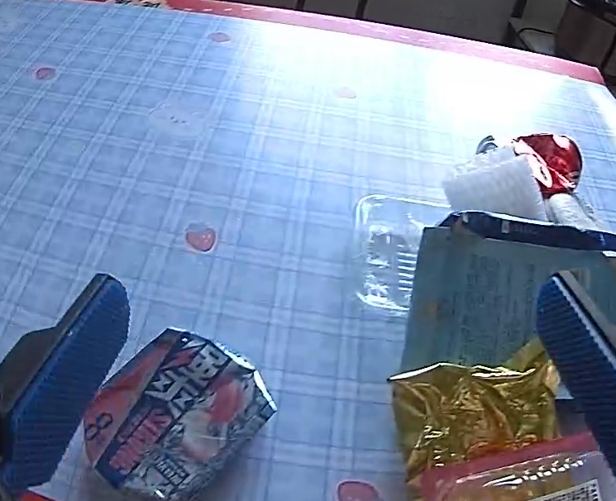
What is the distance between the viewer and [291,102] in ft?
1.733

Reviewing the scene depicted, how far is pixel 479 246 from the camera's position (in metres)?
0.338

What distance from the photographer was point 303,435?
321 mm

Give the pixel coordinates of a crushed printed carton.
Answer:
[181, 423]

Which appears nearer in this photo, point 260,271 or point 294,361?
point 294,361

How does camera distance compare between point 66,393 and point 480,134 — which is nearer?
point 66,393

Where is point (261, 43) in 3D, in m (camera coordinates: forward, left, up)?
(0.596, 0.060, 0.255)

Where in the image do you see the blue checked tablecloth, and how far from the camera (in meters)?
(86, 146), 0.454 meters

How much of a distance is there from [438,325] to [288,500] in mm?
148

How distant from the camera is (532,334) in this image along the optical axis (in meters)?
0.327

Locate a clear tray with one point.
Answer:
(388, 250)

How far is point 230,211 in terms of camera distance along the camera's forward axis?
0.430 meters

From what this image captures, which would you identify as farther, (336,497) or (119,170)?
(119,170)

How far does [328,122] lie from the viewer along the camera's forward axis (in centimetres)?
51.5

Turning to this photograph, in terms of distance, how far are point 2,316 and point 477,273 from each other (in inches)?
13.63

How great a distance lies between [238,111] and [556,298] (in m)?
0.453

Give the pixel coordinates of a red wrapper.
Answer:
(553, 159)

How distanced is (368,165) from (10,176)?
0.344m

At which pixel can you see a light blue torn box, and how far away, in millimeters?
(487,295), 331 millimeters

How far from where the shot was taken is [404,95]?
561 mm

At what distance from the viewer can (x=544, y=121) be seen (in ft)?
1.837

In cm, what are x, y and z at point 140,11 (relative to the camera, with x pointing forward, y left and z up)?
(61.7, 23.6, 31.5)

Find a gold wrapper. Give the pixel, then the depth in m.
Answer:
(470, 407), 0.296 m
